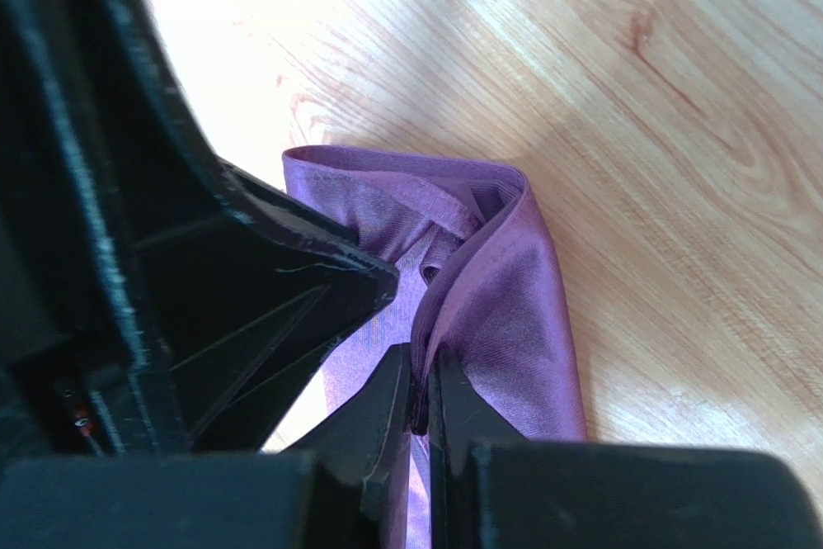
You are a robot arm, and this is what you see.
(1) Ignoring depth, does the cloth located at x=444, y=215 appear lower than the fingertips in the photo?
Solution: no
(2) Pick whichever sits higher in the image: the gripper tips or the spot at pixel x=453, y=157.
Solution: the spot at pixel x=453, y=157
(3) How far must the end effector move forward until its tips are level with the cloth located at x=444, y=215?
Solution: 2.6 cm
